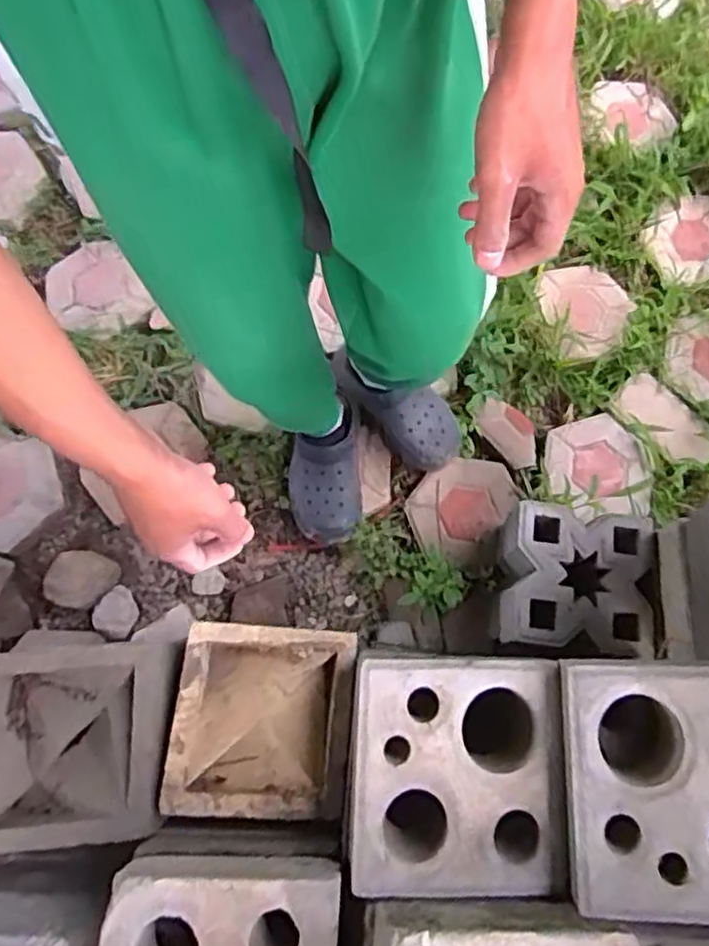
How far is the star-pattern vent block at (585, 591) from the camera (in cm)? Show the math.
Endpoints: (498, 560), (654, 560)
Actual size ≈ 22.8 cm
Size in the image = 654 - 498 = 156 px
Focal length ≈ 690 px
Distance = focal length · actual size / size in the image = 690 · 22.8 / 156 = 100.8 cm
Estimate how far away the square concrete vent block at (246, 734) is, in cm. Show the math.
Endpoints: (258, 625), (258, 820)
Actual size ≈ 22.5 cm
Size in the image = 820 - 625 = 195 px
Distance = focal length · actual size / size in the image = 690 · 22.5 / 195 = 79.6 cm
